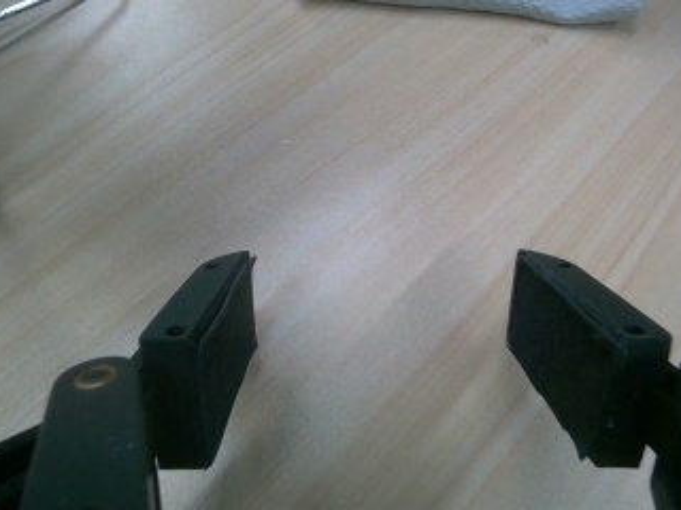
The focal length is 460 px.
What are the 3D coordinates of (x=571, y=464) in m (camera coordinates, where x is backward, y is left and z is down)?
(-0.106, -0.053, 0.048)

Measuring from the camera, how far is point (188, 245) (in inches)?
4.82

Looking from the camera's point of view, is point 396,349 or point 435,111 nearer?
point 396,349

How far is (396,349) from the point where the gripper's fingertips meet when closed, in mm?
17

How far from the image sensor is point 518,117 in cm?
14.8

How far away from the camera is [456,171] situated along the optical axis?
0.452 feet

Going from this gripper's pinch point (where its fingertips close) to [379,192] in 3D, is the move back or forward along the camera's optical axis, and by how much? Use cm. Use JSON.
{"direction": "forward", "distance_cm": 1.9}

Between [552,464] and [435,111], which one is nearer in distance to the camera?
[552,464]

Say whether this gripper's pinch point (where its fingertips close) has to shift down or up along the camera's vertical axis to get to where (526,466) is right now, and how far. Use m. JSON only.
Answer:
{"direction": "down", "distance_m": 0.041}

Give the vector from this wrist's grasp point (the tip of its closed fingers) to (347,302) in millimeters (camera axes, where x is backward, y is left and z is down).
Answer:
(-5, 7, 5)

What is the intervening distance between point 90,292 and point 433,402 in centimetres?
8.9

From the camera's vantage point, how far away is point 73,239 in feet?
0.397

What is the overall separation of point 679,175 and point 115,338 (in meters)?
0.169

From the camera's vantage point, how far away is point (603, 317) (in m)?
0.070

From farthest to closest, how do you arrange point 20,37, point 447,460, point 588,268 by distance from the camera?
point 20,37, point 588,268, point 447,460

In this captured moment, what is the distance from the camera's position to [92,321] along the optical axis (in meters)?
0.112

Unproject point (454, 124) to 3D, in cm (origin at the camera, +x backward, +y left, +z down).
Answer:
(-14.5, -3.6, -4.1)

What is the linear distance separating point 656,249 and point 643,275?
0.010m

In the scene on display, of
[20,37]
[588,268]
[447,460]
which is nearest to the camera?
[447,460]

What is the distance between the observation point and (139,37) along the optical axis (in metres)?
0.152

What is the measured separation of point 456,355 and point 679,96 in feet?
0.407

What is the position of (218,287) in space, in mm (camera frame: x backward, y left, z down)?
(-80, 21, 6)

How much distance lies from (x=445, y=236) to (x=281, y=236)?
0.045 m

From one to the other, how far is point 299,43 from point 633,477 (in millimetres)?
152

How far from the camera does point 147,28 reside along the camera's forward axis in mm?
154

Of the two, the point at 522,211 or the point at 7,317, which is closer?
the point at 7,317

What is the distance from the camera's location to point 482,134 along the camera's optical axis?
0.144 meters
